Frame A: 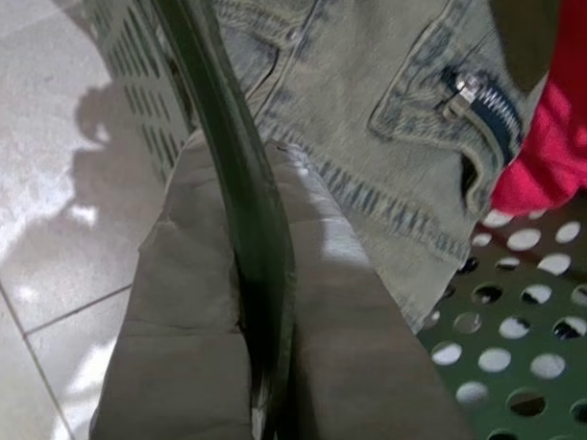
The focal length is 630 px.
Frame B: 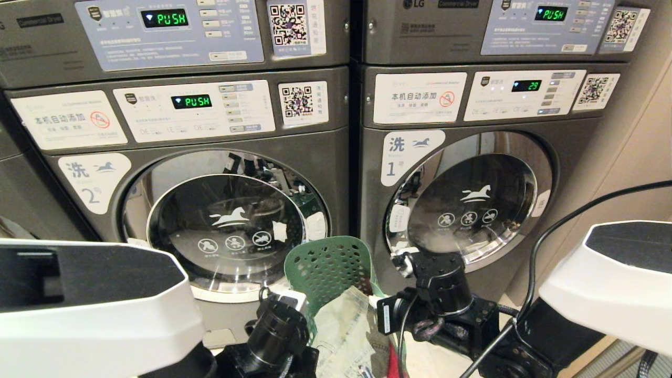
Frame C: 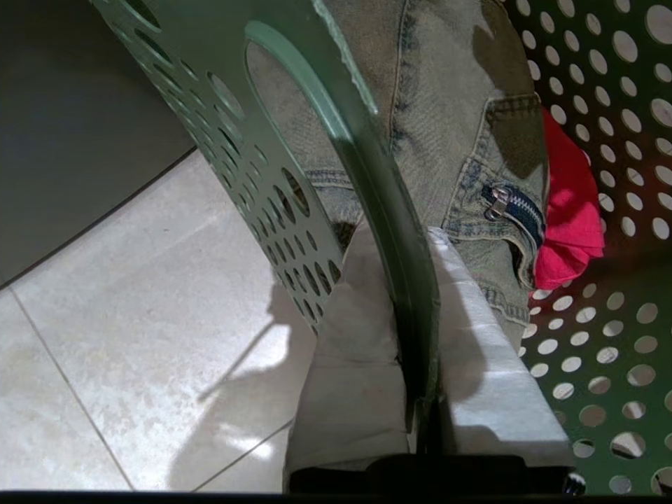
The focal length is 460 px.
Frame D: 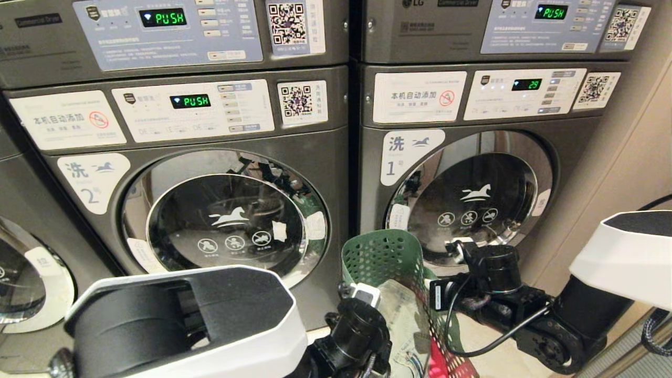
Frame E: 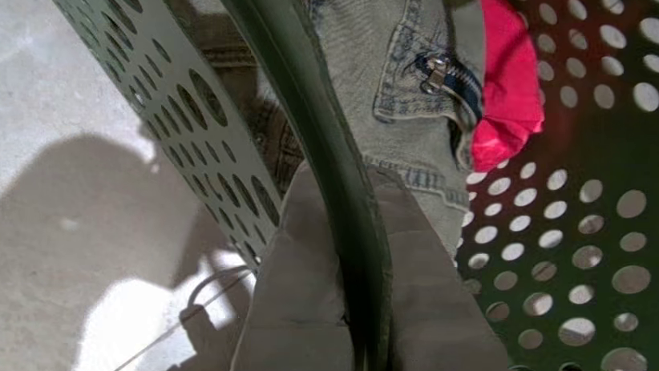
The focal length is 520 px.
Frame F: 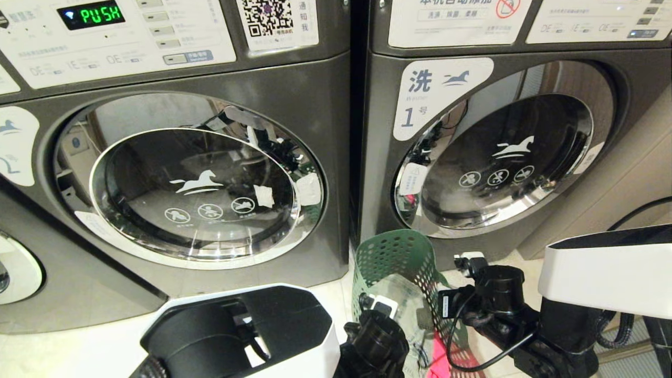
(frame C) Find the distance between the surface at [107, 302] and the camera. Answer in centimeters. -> Roughly 73.0 centimetres.
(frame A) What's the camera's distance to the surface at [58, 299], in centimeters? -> 72.0 centimetres, roughly.
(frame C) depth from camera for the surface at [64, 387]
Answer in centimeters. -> 70.6 centimetres or so.
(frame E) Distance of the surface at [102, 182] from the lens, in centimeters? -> 56.5 centimetres from the camera.
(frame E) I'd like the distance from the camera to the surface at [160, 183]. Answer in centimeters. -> The camera is 58.2 centimetres from the surface at [160, 183].
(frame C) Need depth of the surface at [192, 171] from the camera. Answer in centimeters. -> Its depth is about 77.6 centimetres.
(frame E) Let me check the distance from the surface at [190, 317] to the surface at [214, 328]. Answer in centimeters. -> Straight line: 3.1 centimetres.
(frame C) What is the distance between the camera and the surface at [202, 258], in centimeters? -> Looks like 74.9 centimetres.
